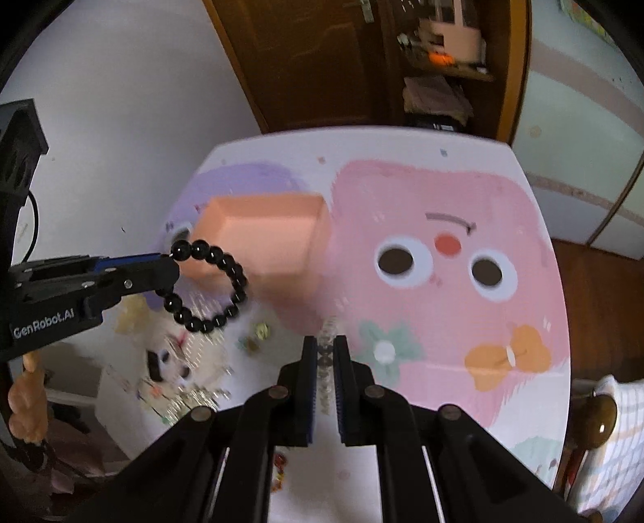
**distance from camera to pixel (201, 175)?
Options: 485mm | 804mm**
485mm

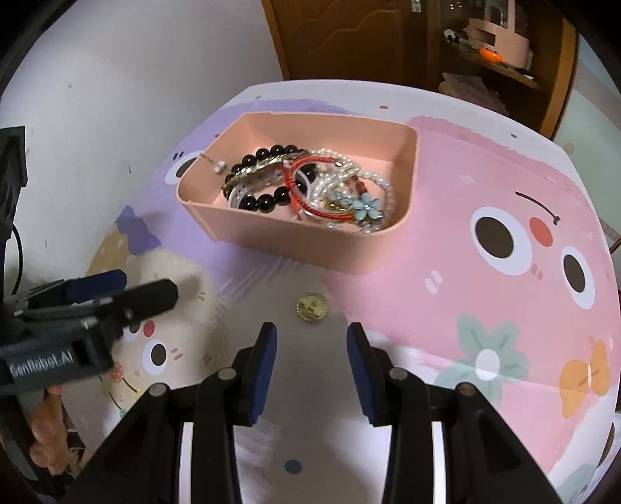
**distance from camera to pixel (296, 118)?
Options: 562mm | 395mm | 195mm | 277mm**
195mm

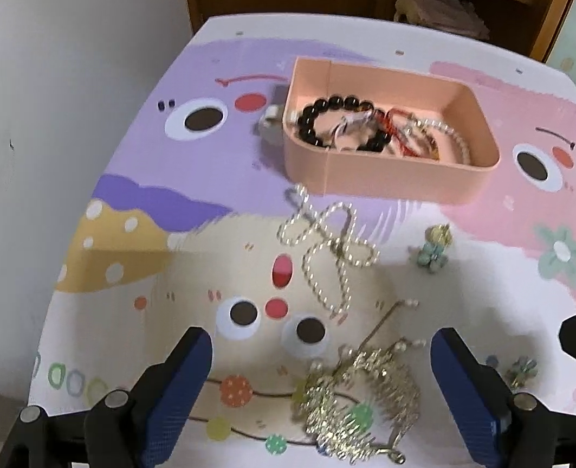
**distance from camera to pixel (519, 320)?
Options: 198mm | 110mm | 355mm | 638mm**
198mm

